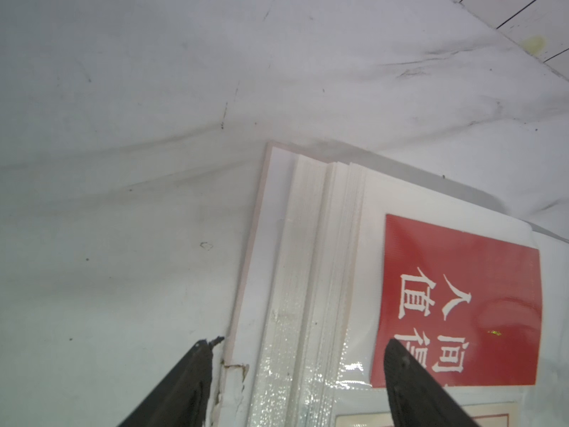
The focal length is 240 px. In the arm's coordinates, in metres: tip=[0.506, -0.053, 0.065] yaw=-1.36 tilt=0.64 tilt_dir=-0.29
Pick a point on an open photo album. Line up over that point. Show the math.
Open photo album: at (306, 241)
Going straight down, the gripper lands at: (260, 312)
Error right in the image ≈ 0.029 m
Error up in the image ≈ 0.039 m
Image right, in the arm's axes = (cos(yaw), sin(yaw)) = (cos(-1.36), sin(-1.36)) = (0.209, -0.978)
Image up, in the arm's axes = (-sin(yaw), cos(yaw)) = (0.978, 0.209)
Move = error right × image right + error up × image up = 0.029 × (0.209, -0.978) + 0.039 × (0.978, 0.209) = (0.044, -0.020) m
Goal = tip + move = (0.506, -0.053) + (0.044, -0.020) = (0.550, -0.073) m
Distance to move = √(0.044² + (-0.020)²) = 0.048 m
Lined up before moving (within 0.02 m)? 0.048 ≥ 0.02, so no
